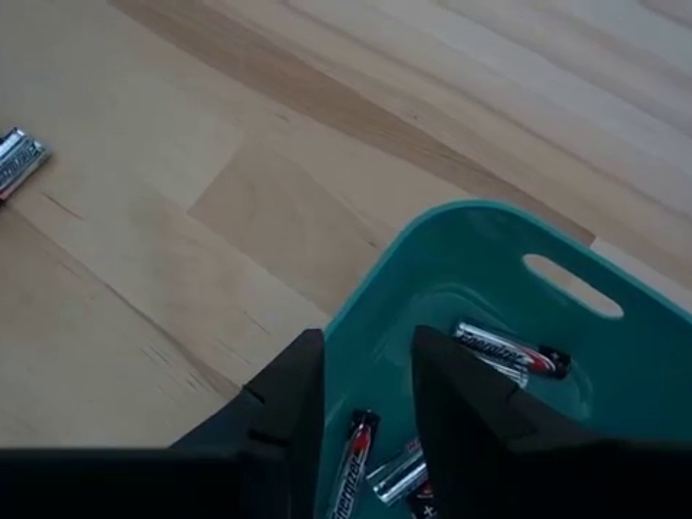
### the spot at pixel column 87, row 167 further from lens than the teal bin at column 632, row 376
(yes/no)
Yes.

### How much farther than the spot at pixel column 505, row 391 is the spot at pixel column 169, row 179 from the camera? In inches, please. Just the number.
5.5

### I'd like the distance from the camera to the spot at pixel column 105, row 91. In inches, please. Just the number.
8.9

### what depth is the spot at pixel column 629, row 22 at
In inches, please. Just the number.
8.9

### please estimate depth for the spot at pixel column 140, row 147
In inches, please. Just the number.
8.6

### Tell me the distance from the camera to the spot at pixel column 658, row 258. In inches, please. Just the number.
7.8

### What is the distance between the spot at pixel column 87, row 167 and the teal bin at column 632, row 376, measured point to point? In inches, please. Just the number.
9.4

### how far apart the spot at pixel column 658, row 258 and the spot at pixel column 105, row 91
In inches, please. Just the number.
10.3

